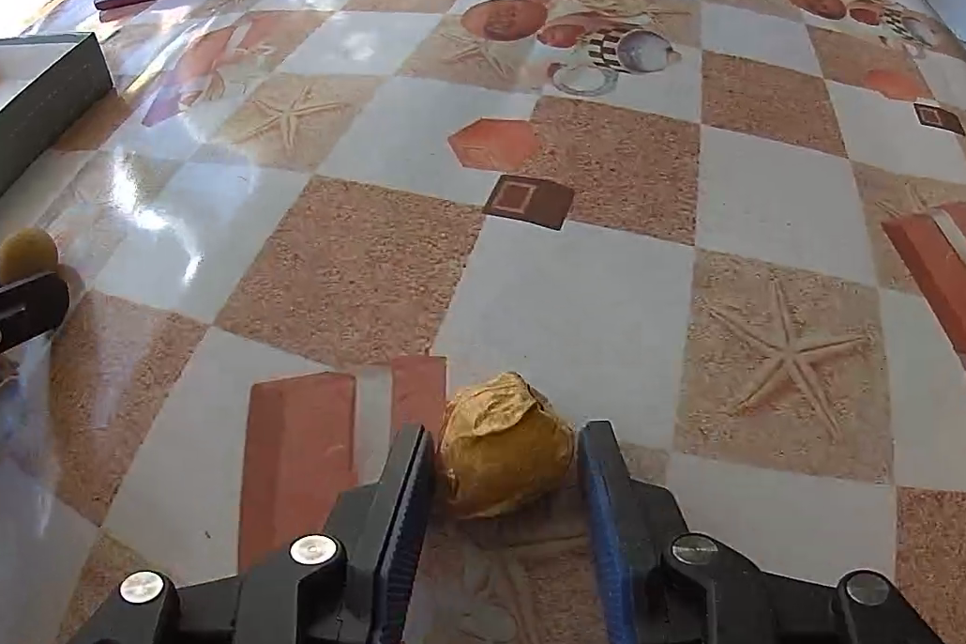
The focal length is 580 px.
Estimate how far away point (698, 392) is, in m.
0.136
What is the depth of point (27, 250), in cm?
15.0
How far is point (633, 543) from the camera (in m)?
0.077
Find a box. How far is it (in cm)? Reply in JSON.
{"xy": [945, 274], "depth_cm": 15.5}
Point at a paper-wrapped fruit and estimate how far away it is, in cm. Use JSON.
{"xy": [507, 448], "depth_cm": 10.1}
